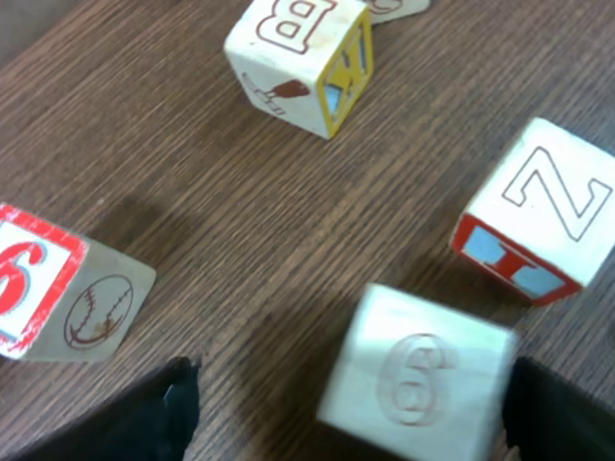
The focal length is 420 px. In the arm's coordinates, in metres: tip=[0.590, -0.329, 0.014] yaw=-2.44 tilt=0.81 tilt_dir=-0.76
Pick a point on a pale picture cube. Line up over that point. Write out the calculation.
Pale picture cube: pixel (48, 292)
Going straight down, the gripper lands at: (354, 378)
Gap right in the image ≈ -0.070 m
Gap up in the image ≈ 0.018 m
Image right, in the arm's axes = (cos(yaw), sin(yaw)) = (cos(-2.44), sin(-2.44)) = (-0.764, -0.645)
Image up, in the arm's axes = (-sin(yaw), cos(yaw)) = (0.645, -0.764)
Move = gap right × image right + gap up × image up = -0.070 × (-0.764, -0.645) + 0.018 × (0.645, -0.764) = (0.065, 0.031) m
Goal = tip + move = (0.590, -0.329) + (0.065, 0.031) = (0.655, -0.298) m
Length of the move = √(0.065² + 0.031²) = 0.072 m
Lined up before moving (within 0.02 m)? 0.072 ≥ 0.02, so no
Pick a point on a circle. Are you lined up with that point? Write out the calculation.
Circle: pixel (103, 305)
Going straight down, the gripper lands at: (354, 378)
Gap right in the image ≈ -0.067 m
Gap up in the image ≈ 0.017 m
Image right, in the arm's axes = (cos(yaw), sin(yaw)) = (cos(-2.44), sin(-2.44)) = (-0.764, -0.645)
Image up, in the arm's axes = (-sin(yaw), cos(yaw)) = (0.645, -0.764)
Move = gap right × image right + gap up × image up = -0.067 × (-0.764, -0.645) + 0.017 × (0.645, -0.764) = (0.062, 0.030) m
Goal = tip + move = (0.590, -0.329) + (0.062, 0.030) = (0.652, -0.299) m
Length of the move = √(0.062² + 0.030²) = 0.069 m
Lined up (within 0.02 m)? 0.069 ≥ 0.02, so no
